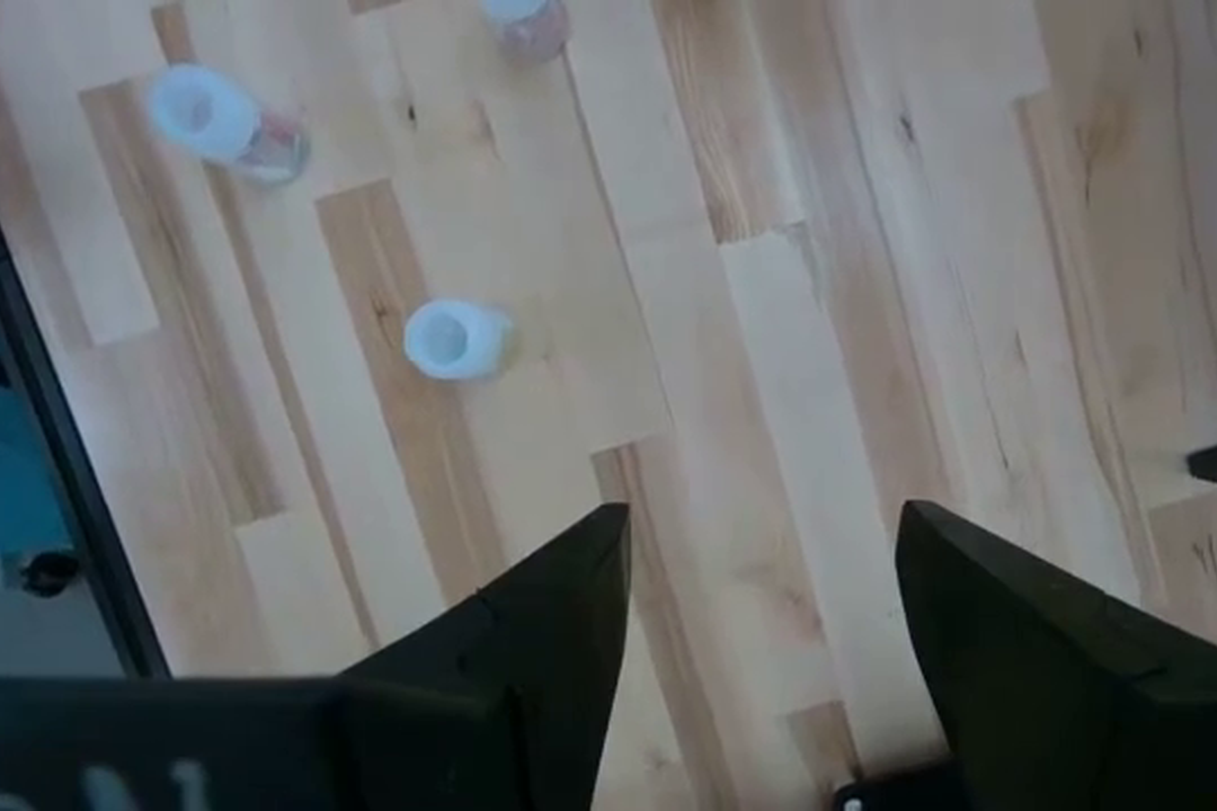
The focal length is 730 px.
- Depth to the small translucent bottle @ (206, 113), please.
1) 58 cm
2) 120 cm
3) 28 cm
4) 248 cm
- 3
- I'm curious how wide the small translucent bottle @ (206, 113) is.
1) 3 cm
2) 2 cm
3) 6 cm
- 1
